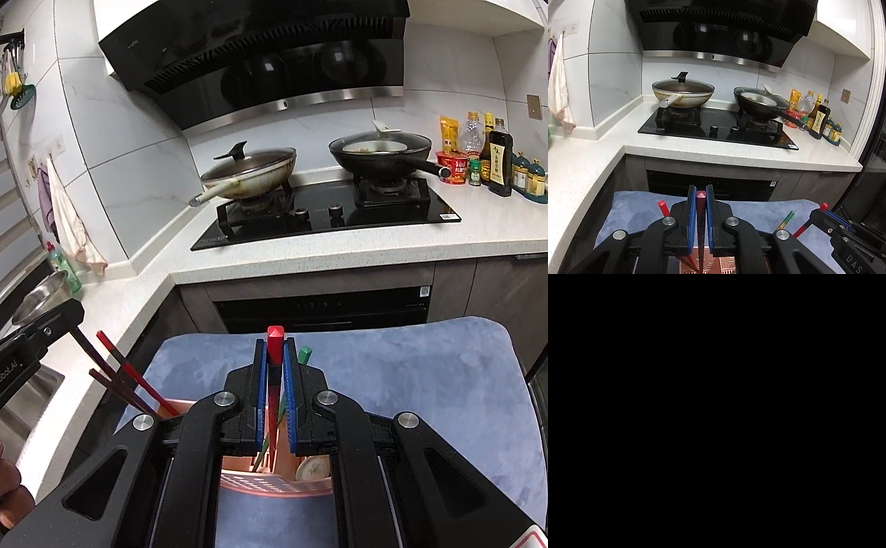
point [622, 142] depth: 561 mm.
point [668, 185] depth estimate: 671 mm.
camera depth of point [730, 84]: 1060 mm.
